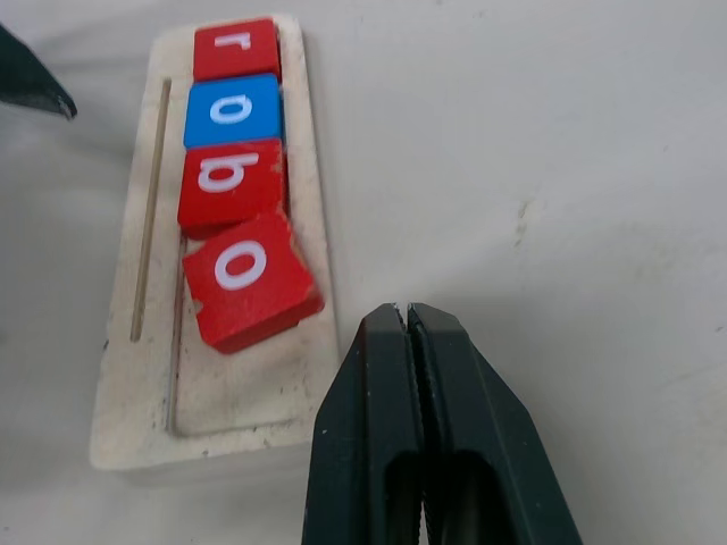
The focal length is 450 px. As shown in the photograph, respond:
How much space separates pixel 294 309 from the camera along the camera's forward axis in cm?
11.0

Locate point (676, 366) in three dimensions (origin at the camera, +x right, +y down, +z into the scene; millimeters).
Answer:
(76, 22, 106)

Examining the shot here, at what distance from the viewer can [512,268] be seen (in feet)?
0.400

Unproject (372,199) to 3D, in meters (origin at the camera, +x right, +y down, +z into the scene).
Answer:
(0.004, -0.022, 0.137)

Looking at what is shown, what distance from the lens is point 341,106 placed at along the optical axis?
0.522 feet

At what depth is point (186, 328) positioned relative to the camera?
4.67 inches

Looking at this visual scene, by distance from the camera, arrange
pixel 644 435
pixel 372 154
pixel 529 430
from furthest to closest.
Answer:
pixel 372 154
pixel 644 435
pixel 529 430

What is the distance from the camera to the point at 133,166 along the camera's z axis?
0.148 metres

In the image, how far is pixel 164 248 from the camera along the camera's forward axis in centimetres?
13.1

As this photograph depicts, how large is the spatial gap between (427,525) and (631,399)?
64 mm

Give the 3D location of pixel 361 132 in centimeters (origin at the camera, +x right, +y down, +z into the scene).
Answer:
(0.1, -4.7, 15.2)

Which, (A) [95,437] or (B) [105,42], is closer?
(A) [95,437]

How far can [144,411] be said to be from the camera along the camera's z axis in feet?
0.356

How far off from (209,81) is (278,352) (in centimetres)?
10.8

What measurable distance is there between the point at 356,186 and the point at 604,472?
9.8cm

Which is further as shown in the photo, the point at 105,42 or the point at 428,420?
the point at 105,42

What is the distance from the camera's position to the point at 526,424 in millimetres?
65

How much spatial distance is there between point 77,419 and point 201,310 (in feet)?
0.132

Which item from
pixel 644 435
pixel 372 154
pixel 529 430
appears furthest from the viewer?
pixel 372 154

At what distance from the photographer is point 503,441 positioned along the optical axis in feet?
0.198
